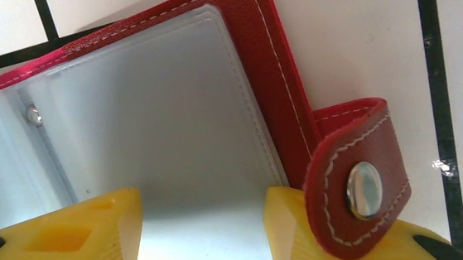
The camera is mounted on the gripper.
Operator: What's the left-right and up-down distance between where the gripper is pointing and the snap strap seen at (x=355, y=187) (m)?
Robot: 0.025 meters right; 0.032 meters up
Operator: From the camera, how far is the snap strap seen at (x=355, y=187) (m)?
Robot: 0.055 meters
